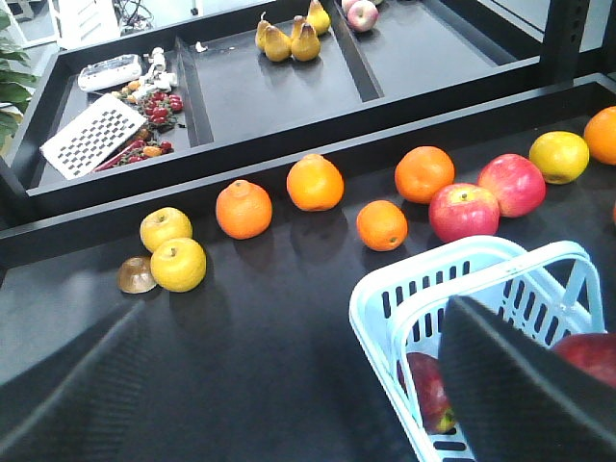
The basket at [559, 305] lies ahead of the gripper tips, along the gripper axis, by eleven inches.
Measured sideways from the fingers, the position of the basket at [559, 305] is ten inches right.
